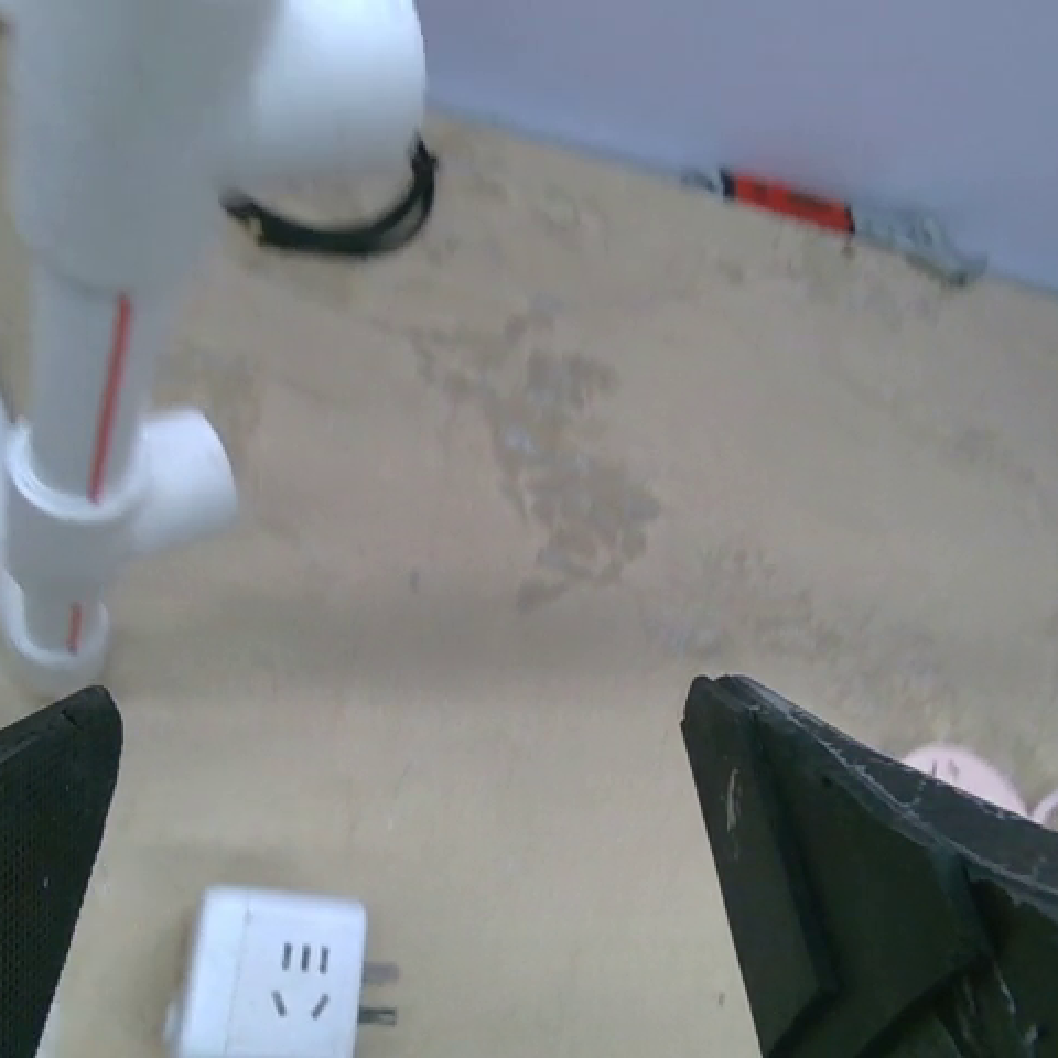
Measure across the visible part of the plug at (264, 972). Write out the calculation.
True size ≈ 5.7 cm
Endpoints: (188, 972), (364, 972)
Apparent size = 364 - 188 = 176 px
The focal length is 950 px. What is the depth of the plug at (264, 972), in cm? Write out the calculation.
Distance from the camera = focal length · true size / apparent size = 950 · 5.7 / 176 = 30.8 cm
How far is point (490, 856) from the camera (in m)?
0.410
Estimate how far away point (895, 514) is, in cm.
59.8
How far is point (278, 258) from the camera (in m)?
0.510
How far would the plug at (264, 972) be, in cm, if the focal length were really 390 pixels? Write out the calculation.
Distance from the camera = focal length · true size / apparent size = 390 · 5.7 / 176 = 12.6 cm
